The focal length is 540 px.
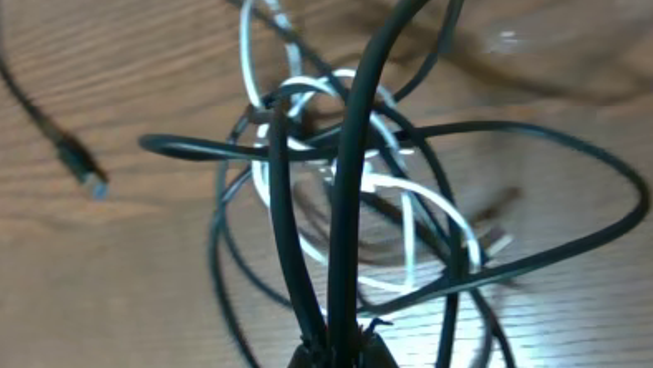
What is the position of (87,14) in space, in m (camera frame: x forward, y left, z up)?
(0.332, 0.148, 0.105)

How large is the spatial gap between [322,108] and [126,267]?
0.17 meters

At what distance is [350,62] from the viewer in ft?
0.91

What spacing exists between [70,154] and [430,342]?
0.25 m

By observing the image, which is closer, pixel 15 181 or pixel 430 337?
pixel 430 337

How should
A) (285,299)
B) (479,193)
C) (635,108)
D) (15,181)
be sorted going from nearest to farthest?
1. (635,108)
2. (479,193)
3. (285,299)
4. (15,181)

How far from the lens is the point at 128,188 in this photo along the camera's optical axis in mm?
339

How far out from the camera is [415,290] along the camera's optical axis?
0.917ft

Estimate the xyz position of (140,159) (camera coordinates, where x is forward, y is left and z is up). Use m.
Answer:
(0.332, 0.115, 0.015)

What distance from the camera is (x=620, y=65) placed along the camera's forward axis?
23.3cm

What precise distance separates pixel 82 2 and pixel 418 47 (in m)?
0.21

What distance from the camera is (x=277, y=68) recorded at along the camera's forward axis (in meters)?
0.29

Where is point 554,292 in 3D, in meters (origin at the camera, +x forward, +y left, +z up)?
(0.256, -0.109, -0.052)

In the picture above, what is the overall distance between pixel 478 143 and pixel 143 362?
257mm

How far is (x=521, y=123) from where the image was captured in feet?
0.82

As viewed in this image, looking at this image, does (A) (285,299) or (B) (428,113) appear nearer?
(B) (428,113)

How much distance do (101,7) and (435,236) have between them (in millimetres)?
240

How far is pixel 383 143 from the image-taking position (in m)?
0.26

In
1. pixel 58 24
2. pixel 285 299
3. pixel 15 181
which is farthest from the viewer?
pixel 15 181

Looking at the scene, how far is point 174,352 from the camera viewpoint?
344mm

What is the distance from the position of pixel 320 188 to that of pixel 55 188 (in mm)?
192

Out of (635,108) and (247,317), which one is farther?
(247,317)

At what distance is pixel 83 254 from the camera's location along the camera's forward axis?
360 mm
